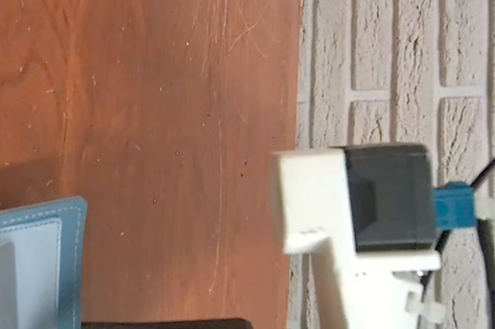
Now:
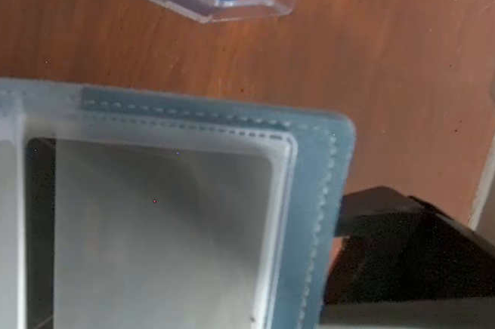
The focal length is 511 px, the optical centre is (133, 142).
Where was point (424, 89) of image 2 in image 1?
[175, 155]
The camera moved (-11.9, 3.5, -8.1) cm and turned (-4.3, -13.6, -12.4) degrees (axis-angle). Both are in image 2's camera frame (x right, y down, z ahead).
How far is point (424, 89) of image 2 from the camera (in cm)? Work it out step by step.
Match in image 1: (175, 155)
Lens distortion: small
With the camera's turn undone = (175, 155) rotated by (4.3, 13.6, 12.4) degrees = (301, 139)
Parallax in x = 301 - 424 = -123 px
Pixels from centre = 301 - 133 = 168 px
Depth = (focal length · move right - pixels from centre · move ahead) / parallax = (511 · (-11.9) - 168 · (-8.1)) / (-123) = (-6080.9 - (-1360.8)) / (-123) = -4720.1 / (-123) = 38.4 cm
